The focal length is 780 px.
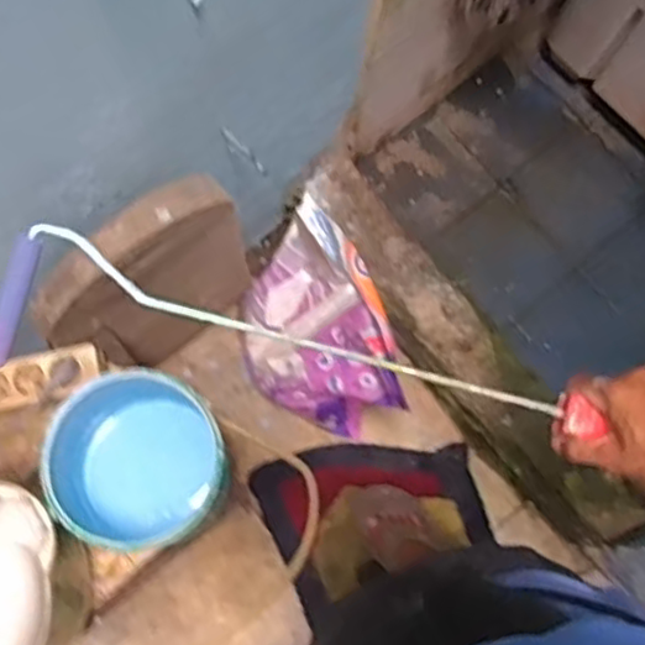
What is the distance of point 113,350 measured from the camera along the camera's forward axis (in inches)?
40.12

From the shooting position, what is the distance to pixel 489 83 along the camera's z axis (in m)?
1.462

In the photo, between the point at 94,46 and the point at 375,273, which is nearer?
the point at 94,46

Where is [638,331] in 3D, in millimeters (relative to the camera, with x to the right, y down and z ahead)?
(552, 16, 1376)

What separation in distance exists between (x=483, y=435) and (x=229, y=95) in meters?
0.755

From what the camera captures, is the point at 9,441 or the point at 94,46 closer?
the point at 94,46

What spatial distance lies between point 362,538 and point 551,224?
0.649 metres

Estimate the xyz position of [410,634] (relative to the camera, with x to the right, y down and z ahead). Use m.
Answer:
(0.056, 0.199, 0.498)

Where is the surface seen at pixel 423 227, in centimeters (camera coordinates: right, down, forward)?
(18.1, -17.0, 141.8)

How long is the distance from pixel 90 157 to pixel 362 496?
75.4 cm

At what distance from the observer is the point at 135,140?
835mm

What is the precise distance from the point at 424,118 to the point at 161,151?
0.677 metres

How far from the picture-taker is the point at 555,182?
144.3cm

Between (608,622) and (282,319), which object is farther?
(282,319)

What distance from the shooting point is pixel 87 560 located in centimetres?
94.5

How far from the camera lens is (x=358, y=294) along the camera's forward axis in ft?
3.597

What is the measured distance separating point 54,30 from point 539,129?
3.463ft

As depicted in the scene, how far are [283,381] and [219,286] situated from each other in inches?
7.83

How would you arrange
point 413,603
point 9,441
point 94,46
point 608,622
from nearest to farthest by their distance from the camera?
1. point 608,622
2. point 413,603
3. point 94,46
4. point 9,441

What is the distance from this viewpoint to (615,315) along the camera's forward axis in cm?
138.4

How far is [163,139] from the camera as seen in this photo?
34.62 inches

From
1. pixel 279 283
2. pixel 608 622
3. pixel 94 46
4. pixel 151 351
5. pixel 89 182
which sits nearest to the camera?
pixel 608 622

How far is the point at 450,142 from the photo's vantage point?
143.8cm
